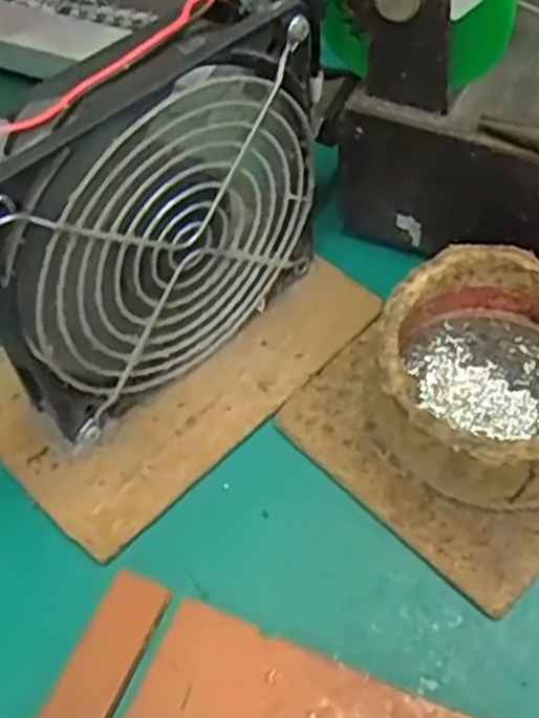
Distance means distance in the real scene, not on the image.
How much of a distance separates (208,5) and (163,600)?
0.179m

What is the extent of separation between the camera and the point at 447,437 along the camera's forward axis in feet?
0.829

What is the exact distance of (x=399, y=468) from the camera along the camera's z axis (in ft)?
0.935

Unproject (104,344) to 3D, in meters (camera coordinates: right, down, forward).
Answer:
(-0.052, -0.005, 0.264)

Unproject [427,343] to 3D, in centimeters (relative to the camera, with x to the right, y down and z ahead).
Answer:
(5.9, -0.6, 31.4)

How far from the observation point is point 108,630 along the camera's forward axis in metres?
0.257

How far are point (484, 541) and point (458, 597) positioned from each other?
2.0 centimetres

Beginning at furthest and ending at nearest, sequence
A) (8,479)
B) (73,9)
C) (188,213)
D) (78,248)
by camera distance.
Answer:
(73,9), (8,479), (188,213), (78,248)

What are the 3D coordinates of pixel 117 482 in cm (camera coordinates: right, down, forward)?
(-5.2, 4.2, 28.9)

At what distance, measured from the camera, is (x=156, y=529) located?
278 millimetres

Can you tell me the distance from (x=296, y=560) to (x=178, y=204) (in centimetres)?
12.0

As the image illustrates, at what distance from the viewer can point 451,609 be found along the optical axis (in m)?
0.262

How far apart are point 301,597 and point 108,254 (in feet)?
0.401

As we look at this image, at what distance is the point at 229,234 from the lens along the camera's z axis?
0.281 meters

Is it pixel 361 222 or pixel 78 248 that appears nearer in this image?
pixel 78 248

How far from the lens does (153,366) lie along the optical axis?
292 mm

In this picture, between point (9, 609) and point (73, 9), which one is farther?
point (73, 9)

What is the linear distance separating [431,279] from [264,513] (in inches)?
3.85

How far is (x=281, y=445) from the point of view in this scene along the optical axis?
0.296 m

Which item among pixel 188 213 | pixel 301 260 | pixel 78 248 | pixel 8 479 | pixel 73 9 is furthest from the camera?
pixel 73 9

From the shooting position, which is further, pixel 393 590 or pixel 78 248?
pixel 393 590

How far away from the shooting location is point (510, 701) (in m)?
0.246

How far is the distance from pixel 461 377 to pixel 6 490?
0.539 feet
